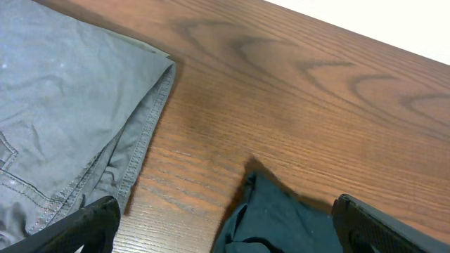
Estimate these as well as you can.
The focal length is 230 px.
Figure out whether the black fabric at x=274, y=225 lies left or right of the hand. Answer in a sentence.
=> In the photo, the black fabric is found to the right of the gripper.
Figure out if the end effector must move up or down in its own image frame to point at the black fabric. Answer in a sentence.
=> In the wrist camera image, pointing straight at the black fabric requires the gripper to move down.
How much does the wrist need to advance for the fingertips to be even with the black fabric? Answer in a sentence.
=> Ignoring sideways offset, the black fabric is ahead of the fingertips along the tool axis by 0.143 m.
